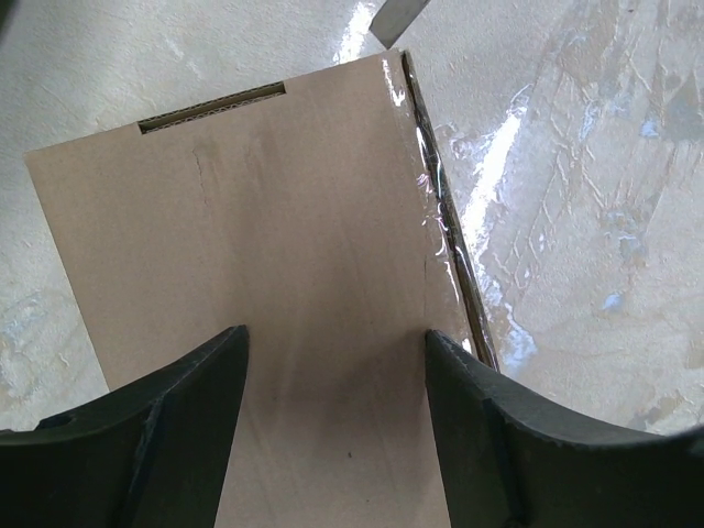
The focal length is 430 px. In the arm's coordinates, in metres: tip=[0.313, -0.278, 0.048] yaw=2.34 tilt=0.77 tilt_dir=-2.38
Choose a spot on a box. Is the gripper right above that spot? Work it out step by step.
Box: pixel (275, 209)
Going straight down, the gripper lands at: (335, 337)
Gap right in the image ≈ -0.021 m
Gap up in the image ≈ 0.044 m
Image right, in the arm's axes = (cos(yaw), sin(yaw)) = (cos(2.34), sin(2.34)) = (-0.696, 0.718)
Image up, in the arm's axes = (-sin(yaw), cos(yaw)) = (-0.718, -0.696)
Move = gap right × image right + gap up × image up = -0.021 × (-0.696, 0.718) + 0.044 × (-0.718, -0.696) = (-0.017, -0.046) m
Target = tip + move = (0.313, -0.278) + (-0.017, -0.046) = (0.296, -0.324) m
Distance to move = √((-0.017)² + (-0.046)²) = 0.049 m
Lined up (within 0.02 m)? 0.049 ≥ 0.02, so no
